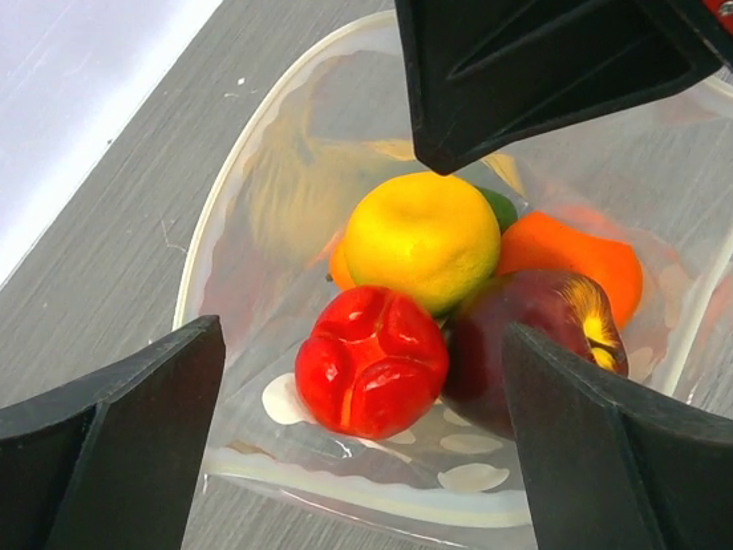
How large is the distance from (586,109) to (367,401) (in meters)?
0.127

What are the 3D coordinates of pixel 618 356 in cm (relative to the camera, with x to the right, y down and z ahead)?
(10.1, 3.3, 20.9)

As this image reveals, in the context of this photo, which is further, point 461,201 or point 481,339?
point 461,201

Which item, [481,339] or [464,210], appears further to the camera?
[464,210]

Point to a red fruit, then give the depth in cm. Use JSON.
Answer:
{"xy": [371, 358], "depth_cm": 20.4}

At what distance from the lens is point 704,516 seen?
0.199 feet

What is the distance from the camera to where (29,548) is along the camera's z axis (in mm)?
68

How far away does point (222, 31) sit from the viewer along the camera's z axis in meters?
0.543

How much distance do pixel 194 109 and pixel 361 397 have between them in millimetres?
416

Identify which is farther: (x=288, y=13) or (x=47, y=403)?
(x=288, y=13)

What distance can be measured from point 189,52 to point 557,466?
0.572 m

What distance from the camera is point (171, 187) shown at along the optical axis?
0.485m

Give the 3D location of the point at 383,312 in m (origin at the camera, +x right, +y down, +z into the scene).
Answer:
(0.007, 0.015, 0.210)

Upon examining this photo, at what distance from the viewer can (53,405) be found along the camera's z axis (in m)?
0.084

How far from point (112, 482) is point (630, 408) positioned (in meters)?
0.085

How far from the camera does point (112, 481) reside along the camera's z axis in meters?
0.085

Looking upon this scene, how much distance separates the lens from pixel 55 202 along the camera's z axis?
0.545 meters

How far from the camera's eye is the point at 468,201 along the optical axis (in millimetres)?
238
